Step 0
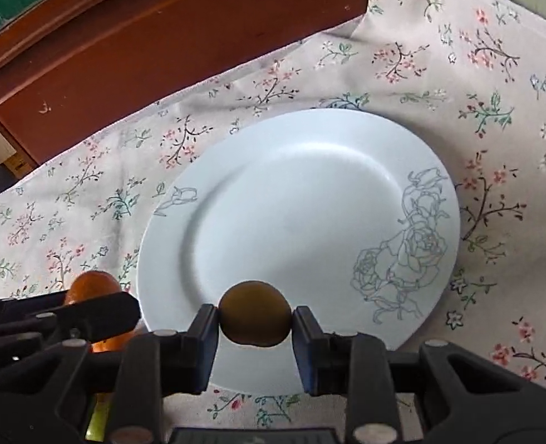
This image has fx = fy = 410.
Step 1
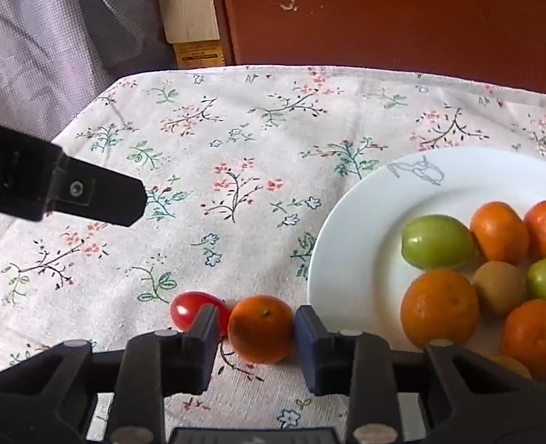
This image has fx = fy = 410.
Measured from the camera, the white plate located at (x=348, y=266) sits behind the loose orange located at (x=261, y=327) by 5.7 centimeters.
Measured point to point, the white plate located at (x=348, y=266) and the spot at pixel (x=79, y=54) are 45.7 centimeters apart.
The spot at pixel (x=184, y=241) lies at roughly 23.4 centimeters from the camera.
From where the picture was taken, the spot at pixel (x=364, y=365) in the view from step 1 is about 8.2 centimeters away.
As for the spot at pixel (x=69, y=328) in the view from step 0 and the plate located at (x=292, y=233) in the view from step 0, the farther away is the plate located at (x=292, y=233) in the view from step 0.
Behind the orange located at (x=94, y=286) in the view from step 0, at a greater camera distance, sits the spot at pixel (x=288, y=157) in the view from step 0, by 11.8 centimeters.
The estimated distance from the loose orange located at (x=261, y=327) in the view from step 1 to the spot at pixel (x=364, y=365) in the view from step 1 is 6.0 centimeters.
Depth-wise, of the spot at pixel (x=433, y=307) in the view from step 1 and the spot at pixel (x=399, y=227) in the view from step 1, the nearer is the spot at pixel (x=433, y=307) in the view from step 1.
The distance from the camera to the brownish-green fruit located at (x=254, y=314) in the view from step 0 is 13.8 centimeters.
